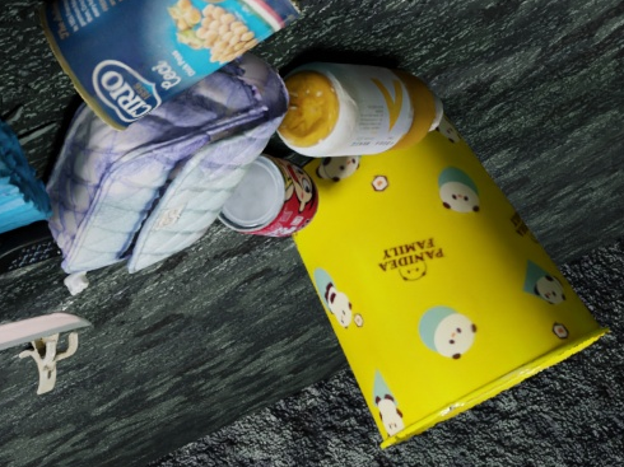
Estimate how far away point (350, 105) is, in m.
0.86
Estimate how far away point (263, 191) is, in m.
0.95
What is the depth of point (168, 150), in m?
0.75
